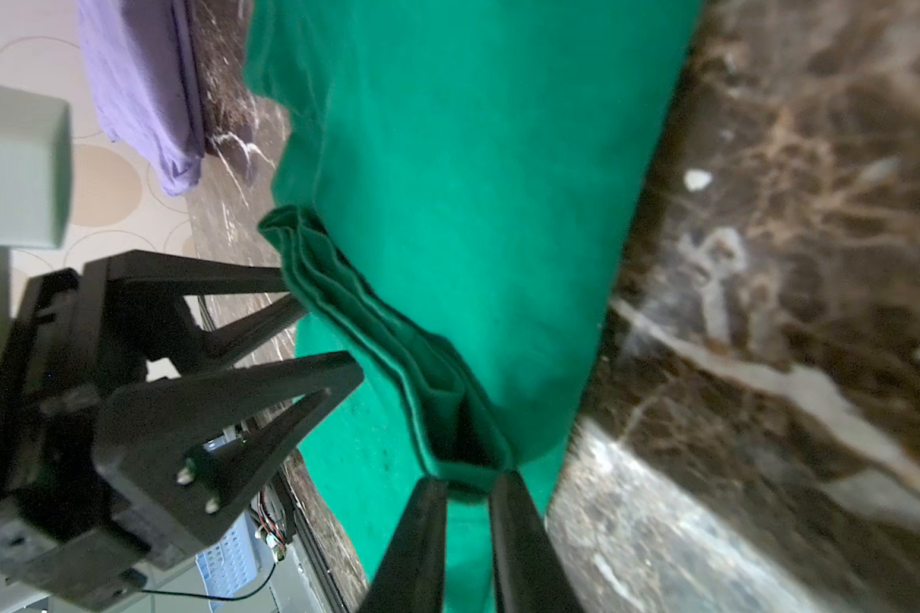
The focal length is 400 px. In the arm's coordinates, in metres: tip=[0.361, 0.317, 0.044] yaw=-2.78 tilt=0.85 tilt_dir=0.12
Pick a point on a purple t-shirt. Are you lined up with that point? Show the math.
Purple t-shirt: at (135, 35)
Spot straight below the gripper: (527, 450)
Gap right in the image: about -0.348 m
Gap up in the image: about 0.143 m
Image right, in the arm's axes = (cos(yaw), sin(yaw)) = (cos(-2.78), sin(-2.78)) = (-0.935, -0.354)
Image up, in the arm's axes = (-sin(yaw), cos(yaw)) = (0.354, -0.935)
Move = gap right * image right + gap up * image up = -0.348 * (-0.935, -0.354) + 0.143 * (0.354, -0.935) = (0.376, -0.011) m
Goal = tip + move = (0.361, 0.317) + (0.376, -0.011) = (0.737, 0.306) m
Distance to move = sqrt(0.376^2 + (-0.011)^2) = 0.376 m
Lined up (within 0.02 m)? 0.376 >= 0.02, so no
